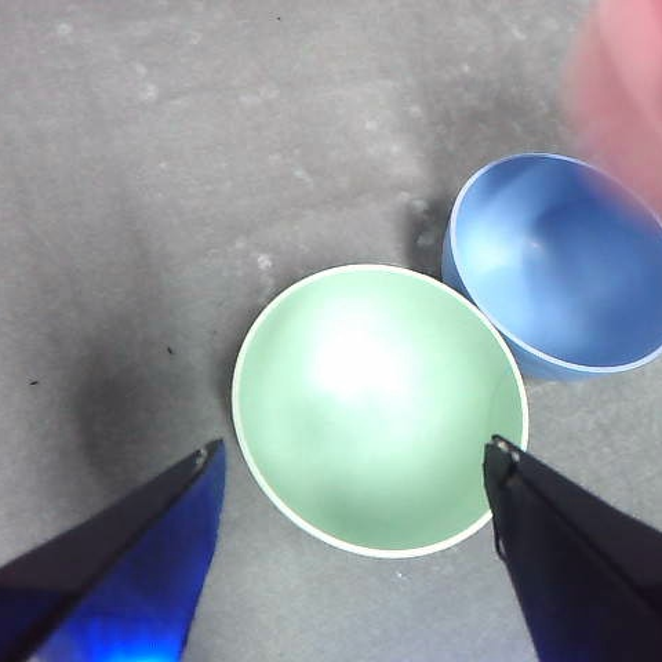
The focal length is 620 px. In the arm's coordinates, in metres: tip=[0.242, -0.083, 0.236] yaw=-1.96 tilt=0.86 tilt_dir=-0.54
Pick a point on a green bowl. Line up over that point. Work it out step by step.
Green bowl: at (375, 385)
Spot straight below the gripper: (282, 585)
Offset right in the picture: about 0.049 m
Offset up in the picture: about 0.111 m
Picture right, in the arm's axes = (cos(yaw), sin(yaw)) = (cos(-1.96), sin(-1.96)) = (-0.379, -0.925)
Picture up, in the arm's axes = (-sin(yaw), cos(yaw)) = (0.925, -0.379)
Move = offset right * picture right + offset up * picture up = 0.049 * (-0.379, -0.925) + 0.111 * (0.925, -0.379) = (0.084, -0.087) m
New position = tip + move = (0.242, -0.083) + (0.084, -0.087) = (0.326, -0.170) m
Length of the move = sqrt(0.084^2 + (-0.087)^2) = 0.121 m
Lined up already (within 0.02 m)? 0.121 >= 0.02, so no
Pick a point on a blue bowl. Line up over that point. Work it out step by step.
Blue bowl: at (571, 268)
Spot straight below the gripper: (282, 585)
Offset right in the picture: about 0.189 m
Offset up in the picture: about 0.206 m
Picture right, in the arm's axes = (cos(yaw), sin(yaw)) = (cos(-1.96), sin(-1.96)) = (-0.379, -0.925)
Picture up, in the arm's axes = (-sin(yaw), cos(yaw)) = (0.925, -0.379)
Move = offset right * picture right + offset up * picture up = 0.189 * (-0.379, -0.925) + 0.206 * (0.925, -0.379) = (0.119, -0.253) m
New position = tip + move = (0.242, -0.083) + (0.119, -0.253) = (0.361, -0.336) m
Length of the move = sqrt(0.119^2 + (-0.253)^2) = 0.280 m
Lined up already (within 0.02 m)? 0.280 >= 0.02, so no
